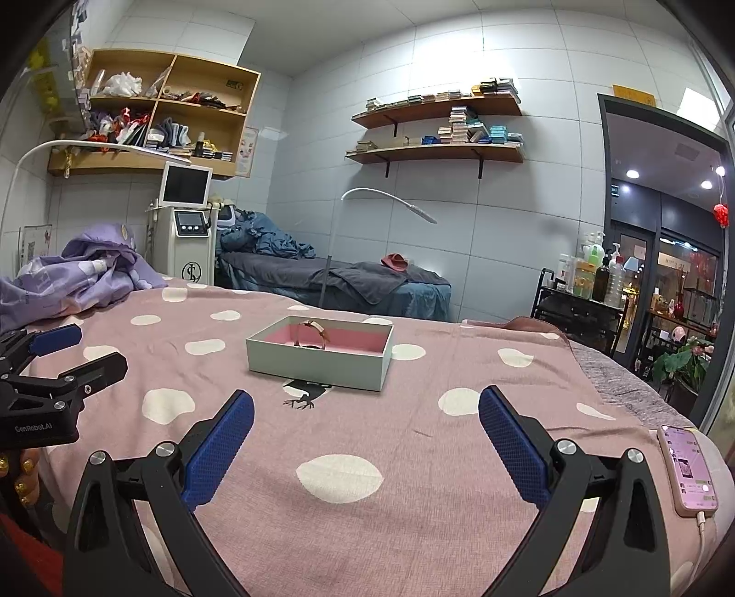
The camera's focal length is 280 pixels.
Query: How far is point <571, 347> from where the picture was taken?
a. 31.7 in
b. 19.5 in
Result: b
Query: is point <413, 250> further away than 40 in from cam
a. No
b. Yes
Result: b
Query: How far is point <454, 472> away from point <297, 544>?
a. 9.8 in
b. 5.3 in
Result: b
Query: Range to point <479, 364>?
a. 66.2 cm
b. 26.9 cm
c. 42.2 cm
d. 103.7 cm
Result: c
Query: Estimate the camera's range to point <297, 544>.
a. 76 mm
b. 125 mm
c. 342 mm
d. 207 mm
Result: b
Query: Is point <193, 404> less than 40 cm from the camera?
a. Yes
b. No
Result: a
